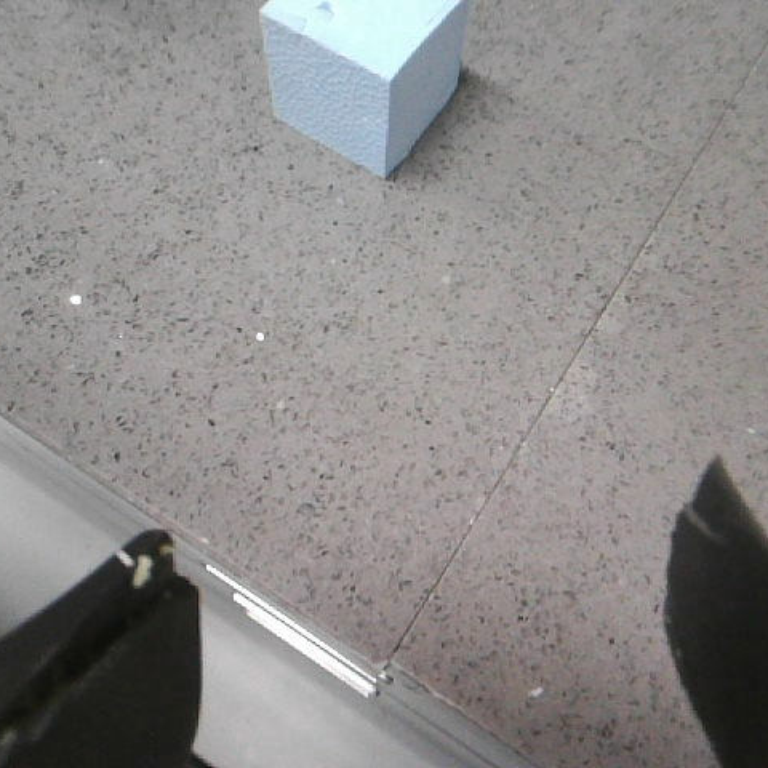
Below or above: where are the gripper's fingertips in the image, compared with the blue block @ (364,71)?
The gripper's fingertips appear below the blue block @ (364,71) in the image.
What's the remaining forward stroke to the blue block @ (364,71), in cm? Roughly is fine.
Projected onto the approach axis, the distance from the fingertips to the blue block @ (364,71) comes to 22 centimetres.
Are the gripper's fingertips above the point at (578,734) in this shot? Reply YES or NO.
YES.
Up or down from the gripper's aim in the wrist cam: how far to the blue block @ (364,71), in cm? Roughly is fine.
The TCP, moving up or down in the tool frame to center on the blue block @ (364,71), needs to go 7 centimetres up.
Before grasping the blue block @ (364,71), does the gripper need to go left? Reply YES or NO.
YES
